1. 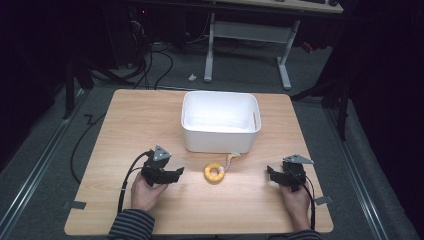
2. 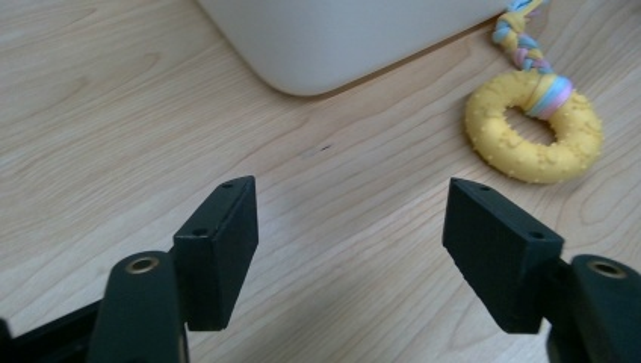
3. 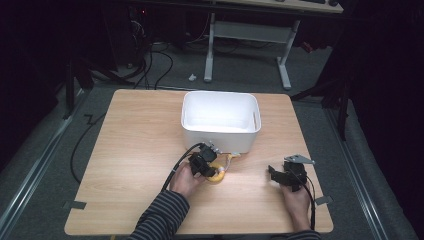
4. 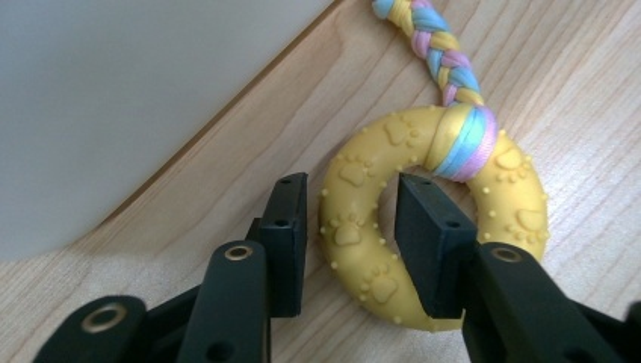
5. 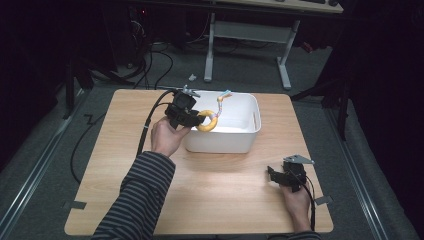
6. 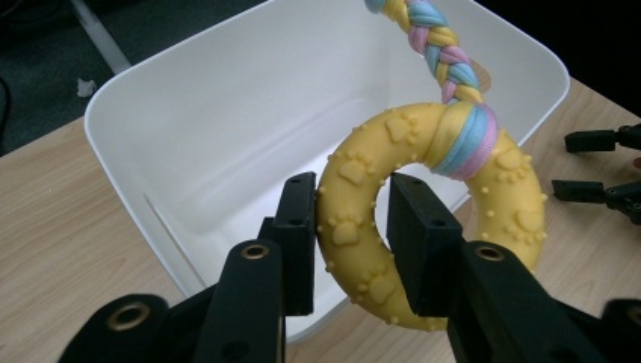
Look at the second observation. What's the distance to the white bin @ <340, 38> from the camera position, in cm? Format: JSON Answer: {"result_cm": 15.4}
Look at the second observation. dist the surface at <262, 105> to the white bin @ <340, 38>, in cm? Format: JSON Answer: {"result_cm": 6.0}
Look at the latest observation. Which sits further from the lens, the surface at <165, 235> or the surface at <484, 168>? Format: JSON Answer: {"result": "surface at <165, 235>"}
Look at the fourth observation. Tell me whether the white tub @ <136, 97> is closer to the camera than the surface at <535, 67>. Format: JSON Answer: {"result": true}
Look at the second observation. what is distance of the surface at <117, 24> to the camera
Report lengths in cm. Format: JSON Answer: {"result_cm": 21.3}
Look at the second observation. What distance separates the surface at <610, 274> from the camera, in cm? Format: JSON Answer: {"result_cm": 6.1}
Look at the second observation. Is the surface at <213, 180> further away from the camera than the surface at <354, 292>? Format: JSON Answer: {"result": true}
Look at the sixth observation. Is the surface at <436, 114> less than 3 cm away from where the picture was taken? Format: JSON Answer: {"result": false}
